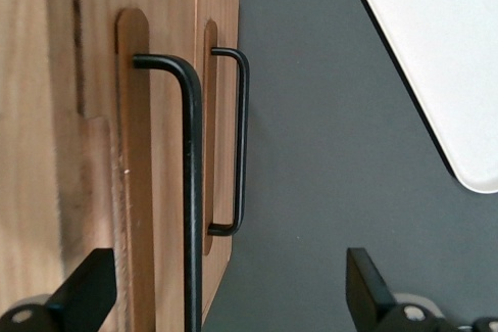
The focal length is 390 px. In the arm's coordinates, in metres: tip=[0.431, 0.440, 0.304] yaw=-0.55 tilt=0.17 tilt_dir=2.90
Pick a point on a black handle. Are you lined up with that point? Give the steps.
Black handle: pixel (183, 74)
Spot straight below the gripper: (286, 117)
Error right in the image ≈ -0.027 m
Error up in the image ≈ 0.069 m
Image right, in the arm's axes = (cos(yaw), sin(yaw)) = (cos(-0.55), sin(-0.55)) = (0.853, -0.523)
Image up, in the arm's axes = (-sin(yaw), cos(yaw)) = (0.523, 0.853)
Move = error right * image right + error up * image up = -0.027 * (0.853, -0.523) + 0.069 * (0.523, 0.853) = (0.013, 0.073) m
New position = tip + move = (0.431, 0.440) + (0.013, 0.073) = (0.444, 0.513) m
Length of the move = sqrt(0.013^2 + 0.073^2) = 0.074 m
Lined up (within 0.02 m)? 0.074 >= 0.02, so no
